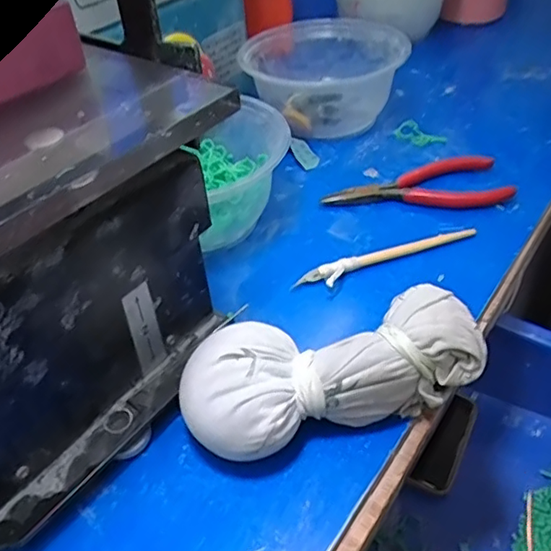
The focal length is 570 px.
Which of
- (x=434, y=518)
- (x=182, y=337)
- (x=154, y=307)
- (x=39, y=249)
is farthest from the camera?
(x=434, y=518)

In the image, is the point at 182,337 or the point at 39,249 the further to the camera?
the point at 182,337

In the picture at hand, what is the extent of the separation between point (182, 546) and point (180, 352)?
0.091 metres

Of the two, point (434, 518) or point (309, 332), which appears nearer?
point (309, 332)

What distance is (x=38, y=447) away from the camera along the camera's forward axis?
235 mm

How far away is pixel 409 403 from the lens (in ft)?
0.862

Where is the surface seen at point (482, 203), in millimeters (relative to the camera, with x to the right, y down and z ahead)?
(137, -48, 378)

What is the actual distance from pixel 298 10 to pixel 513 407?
0.664m

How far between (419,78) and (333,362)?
38.6cm

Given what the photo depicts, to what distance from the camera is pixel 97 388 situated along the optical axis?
9.85 inches

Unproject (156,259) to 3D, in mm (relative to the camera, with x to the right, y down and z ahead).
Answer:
(-52, -7, 246)

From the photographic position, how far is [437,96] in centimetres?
51.0

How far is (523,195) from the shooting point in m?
0.384

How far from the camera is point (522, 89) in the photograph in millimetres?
512

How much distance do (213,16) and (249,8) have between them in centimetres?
14.7

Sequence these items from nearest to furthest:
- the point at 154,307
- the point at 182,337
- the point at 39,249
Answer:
the point at 39,249 < the point at 154,307 < the point at 182,337

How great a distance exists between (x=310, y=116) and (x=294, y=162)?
43 millimetres

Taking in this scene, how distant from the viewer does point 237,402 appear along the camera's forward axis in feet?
0.768

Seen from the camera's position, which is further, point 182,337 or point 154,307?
point 182,337

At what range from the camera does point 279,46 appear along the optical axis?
1.635 ft

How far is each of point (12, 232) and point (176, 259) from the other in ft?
0.343

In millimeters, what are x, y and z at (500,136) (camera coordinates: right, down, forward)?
(174, -108, 440)

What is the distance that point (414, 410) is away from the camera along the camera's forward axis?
0.871 ft
